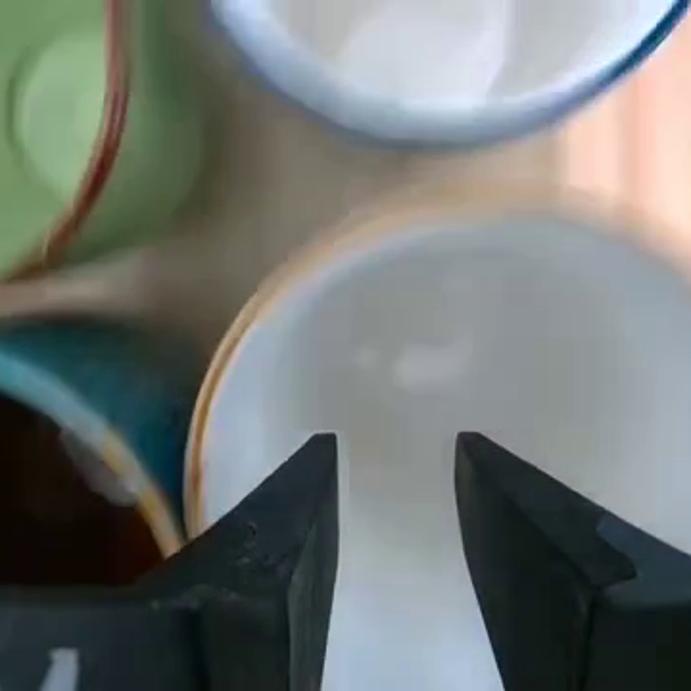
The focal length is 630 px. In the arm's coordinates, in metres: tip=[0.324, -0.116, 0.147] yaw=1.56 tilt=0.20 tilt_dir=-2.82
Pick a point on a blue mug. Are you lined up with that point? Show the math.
Blue mug: pixel (423, 73)
Going straight down, the gripper lands at: (394, 330)
Gap right in the image ≈ 0.008 m
Gap up in the image ≈ 0.092 m
Image right, in the arm's axes = (cos(yaw), sin(yaw)) = (cos(1.56), sin(1.56)) = (0.011, 1.000)
Image up, in the arm's axes = (-sin(yaw), cos(yaw)) = (-1.000, 0.011)
Move = gap right * image right + gap up * image up = 0.008 * (0.011, 1.000) + 0.092 * (-1.000, 0.011) = (-0.092, 0.009) m
Goal = tip + move = (0.324, -0.116) + (-0.092, 0.009) = (0.232, -0.107) m
Distance to move = sqrt((-0.092)^2 + 0.009^2) = 0.092 m
Lined up (within 0.02 m)? 0.092 >= 0.02, so no
